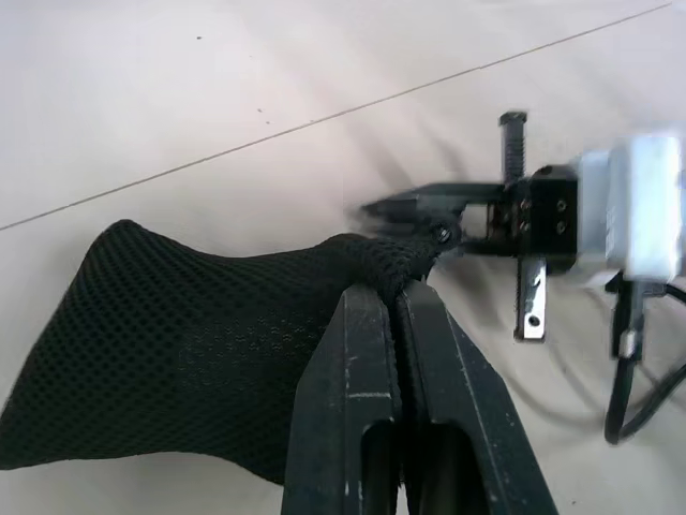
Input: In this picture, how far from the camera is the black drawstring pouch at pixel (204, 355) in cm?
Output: Approximately 12.9 centimetres.
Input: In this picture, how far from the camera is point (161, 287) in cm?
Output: Approximately 14.3 centimetres.
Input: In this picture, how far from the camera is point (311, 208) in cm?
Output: Approximately 22.1 centimetres.
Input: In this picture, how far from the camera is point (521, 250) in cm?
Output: Approximately 18.0 centimetres.
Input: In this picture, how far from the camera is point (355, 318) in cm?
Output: Approximately 7.5 centimetres.
